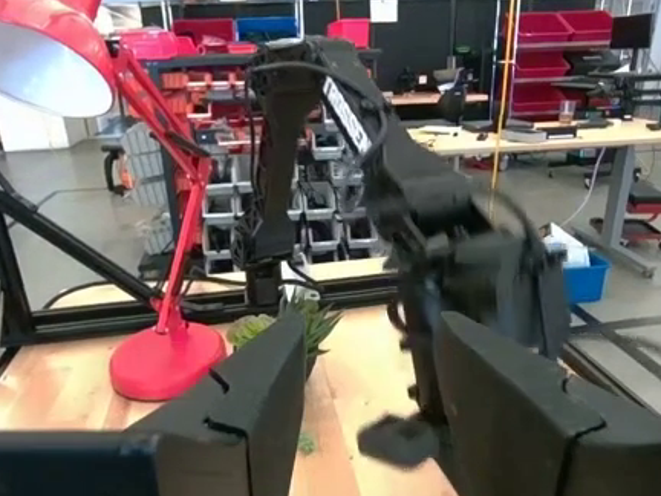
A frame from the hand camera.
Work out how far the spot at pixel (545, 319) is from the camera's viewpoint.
Roughly 0.318 m from the viewpoint.

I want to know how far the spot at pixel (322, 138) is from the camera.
Approximately 2.342 m.

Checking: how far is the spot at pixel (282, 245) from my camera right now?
Around 0.712 m.

